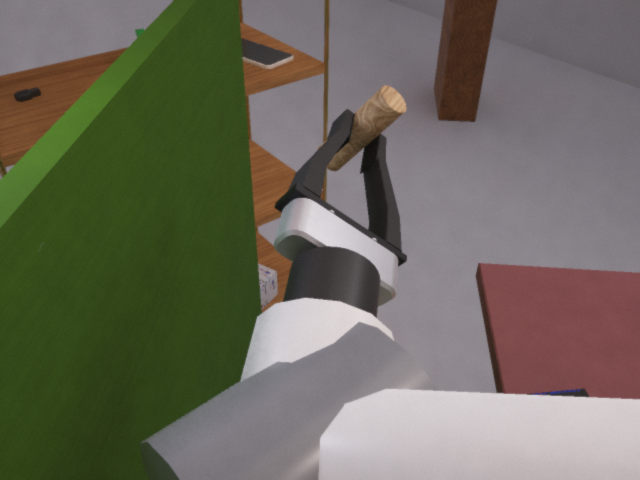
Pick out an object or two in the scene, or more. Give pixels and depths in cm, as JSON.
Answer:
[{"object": "cylinder", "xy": [370, 123], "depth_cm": 42.2}]

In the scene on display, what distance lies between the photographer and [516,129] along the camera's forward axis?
2.78m

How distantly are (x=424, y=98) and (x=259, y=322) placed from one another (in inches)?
114.28

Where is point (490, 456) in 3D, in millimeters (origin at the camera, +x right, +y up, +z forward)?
(56, -72, 196)

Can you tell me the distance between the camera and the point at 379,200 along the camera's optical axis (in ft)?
1.34

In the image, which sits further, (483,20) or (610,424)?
(483,20)

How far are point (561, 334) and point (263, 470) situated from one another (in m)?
0.64

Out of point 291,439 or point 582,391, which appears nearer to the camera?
point 291,439

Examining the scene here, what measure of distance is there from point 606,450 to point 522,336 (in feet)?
2.01

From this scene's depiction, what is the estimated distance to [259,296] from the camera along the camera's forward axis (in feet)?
3.17

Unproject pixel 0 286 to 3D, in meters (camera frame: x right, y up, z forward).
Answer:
(-0.141, -0.020, 0.261)

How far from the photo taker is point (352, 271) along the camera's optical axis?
320 mm

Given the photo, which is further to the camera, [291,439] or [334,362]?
[334,362]

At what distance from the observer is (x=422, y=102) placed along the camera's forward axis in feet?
9.87

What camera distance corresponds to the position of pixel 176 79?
48.4cm

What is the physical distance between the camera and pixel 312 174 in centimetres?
36.4

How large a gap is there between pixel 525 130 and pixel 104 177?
2690 millimetres

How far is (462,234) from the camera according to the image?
84.02 inches
